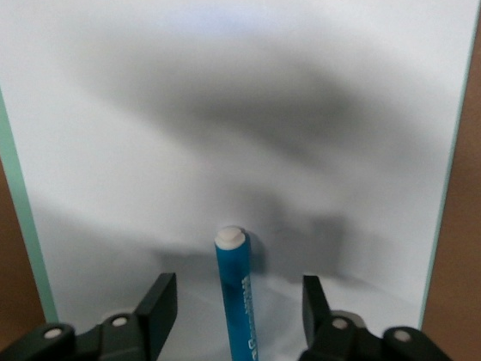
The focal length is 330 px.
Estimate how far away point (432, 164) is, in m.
0.153
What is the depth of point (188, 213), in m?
0.171
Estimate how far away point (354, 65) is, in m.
0.142
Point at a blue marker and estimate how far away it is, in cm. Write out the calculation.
Position in the image: (237, 299)
Endpoints: (223, 302), (251, 300)
Span in pixels = sqrt((251 - 223)**2 + (302 - 300)**2) = 28 px
Real span ~ 1.4 cm
Depth = focal length * real span / span in pixels = 330 * 1.4 / 28 = 16.5 cm
